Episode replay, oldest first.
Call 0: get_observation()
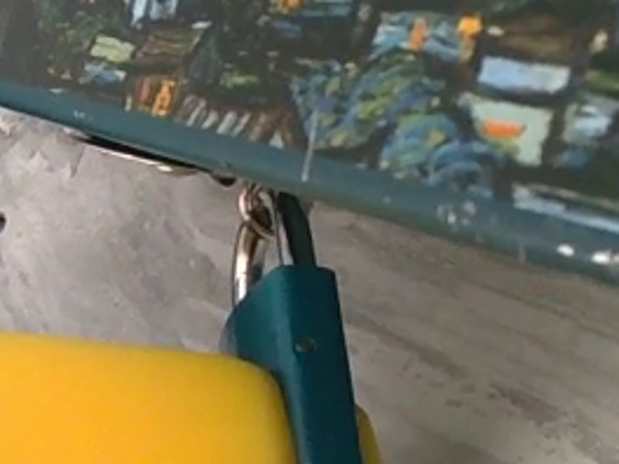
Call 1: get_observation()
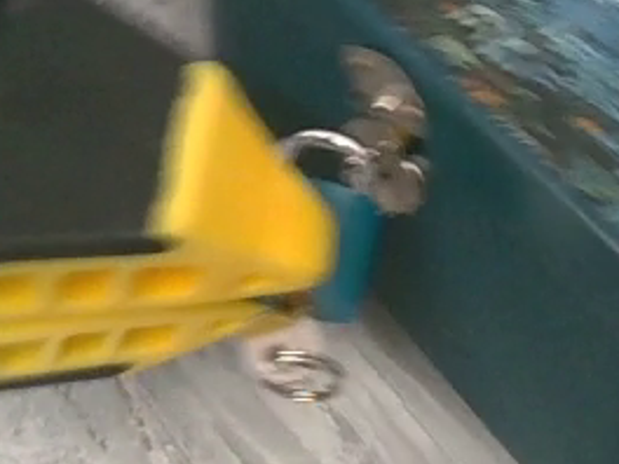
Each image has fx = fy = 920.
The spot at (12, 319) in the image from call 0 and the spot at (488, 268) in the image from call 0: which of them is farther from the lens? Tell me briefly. Farther: the spot at (12, 319) in the image from call 0
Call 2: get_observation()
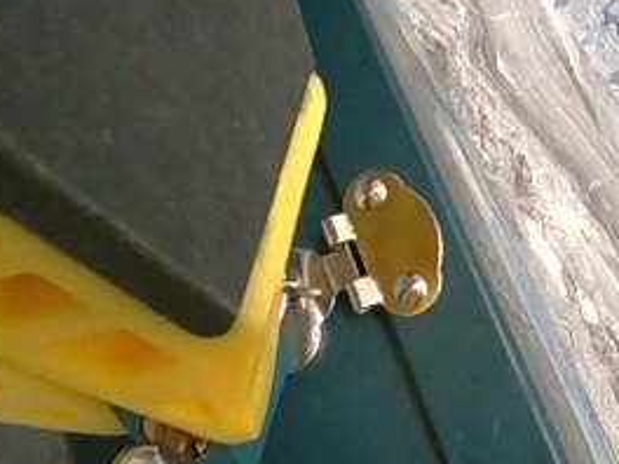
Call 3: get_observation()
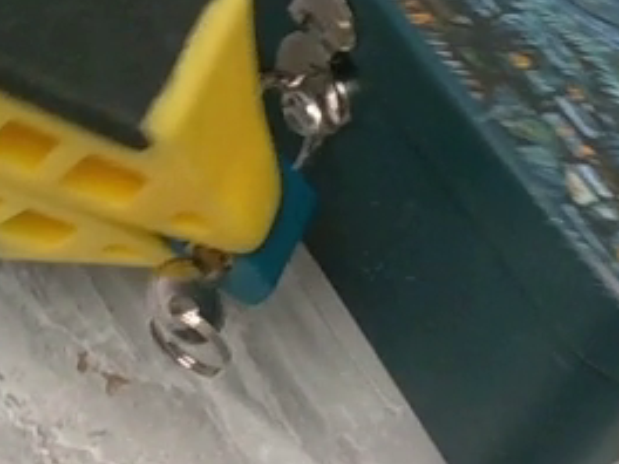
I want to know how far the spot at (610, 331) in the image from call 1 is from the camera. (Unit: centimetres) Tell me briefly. I'd say 15.6 cm.
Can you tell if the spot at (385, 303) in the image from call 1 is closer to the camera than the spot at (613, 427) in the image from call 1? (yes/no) no
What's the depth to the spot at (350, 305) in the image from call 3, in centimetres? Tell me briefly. Its depth is about 20.1 cm.
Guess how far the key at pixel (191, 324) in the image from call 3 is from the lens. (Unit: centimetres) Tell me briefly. The key at pixel (191, 324) in the image from call 3 sits about 14.2 cm away.
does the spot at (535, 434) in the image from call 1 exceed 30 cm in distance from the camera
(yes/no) no
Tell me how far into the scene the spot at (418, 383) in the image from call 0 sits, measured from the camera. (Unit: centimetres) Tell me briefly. The spot at (418, 383) in the image from call 0 sits about 16.8 cm away.
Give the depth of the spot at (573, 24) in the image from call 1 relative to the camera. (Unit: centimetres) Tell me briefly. Roughly 17.9 cm from the viewpoint.
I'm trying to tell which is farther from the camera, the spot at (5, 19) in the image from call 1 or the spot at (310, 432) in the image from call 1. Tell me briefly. The spot at (310, 432) in the image from call 1, by depth.
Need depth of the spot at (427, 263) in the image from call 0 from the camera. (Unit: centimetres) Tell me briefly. Roughly 17.0 cm from the viewpoint.
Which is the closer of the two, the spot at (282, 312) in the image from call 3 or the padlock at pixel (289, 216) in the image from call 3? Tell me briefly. It's the padlock at pixel (289, 216) in the image from call 3.
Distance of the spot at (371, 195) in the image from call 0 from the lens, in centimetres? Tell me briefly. 7.0 cm or so.
